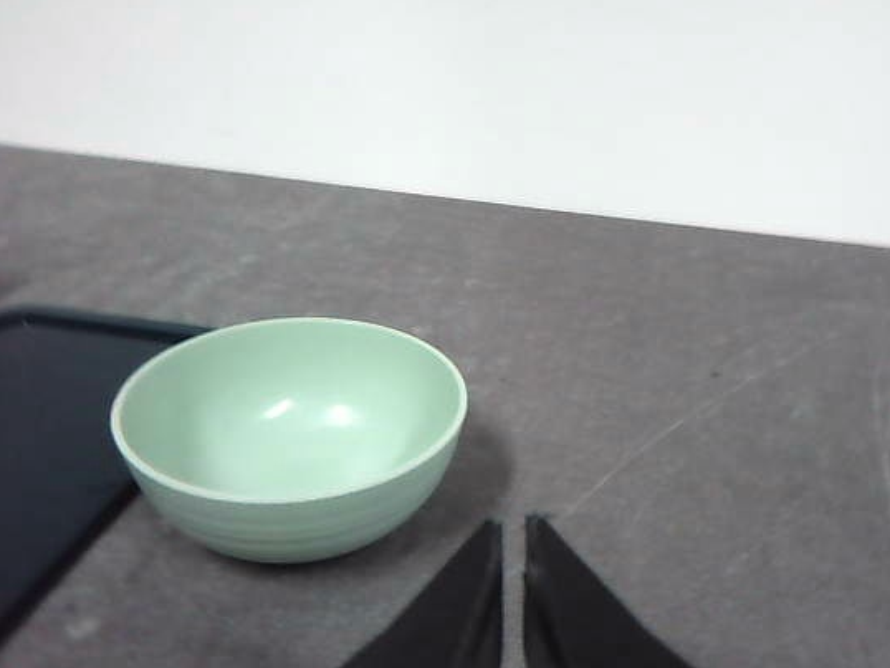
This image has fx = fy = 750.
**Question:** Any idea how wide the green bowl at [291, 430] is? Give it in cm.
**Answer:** Something like 12.3 cm.

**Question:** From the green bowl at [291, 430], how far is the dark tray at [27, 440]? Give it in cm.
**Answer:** Around 11.9 cm, point to point.

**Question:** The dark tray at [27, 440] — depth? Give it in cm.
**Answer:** Looks like 35.0 cm.

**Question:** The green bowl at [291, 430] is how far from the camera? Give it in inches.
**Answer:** Maybe 14.5 in.

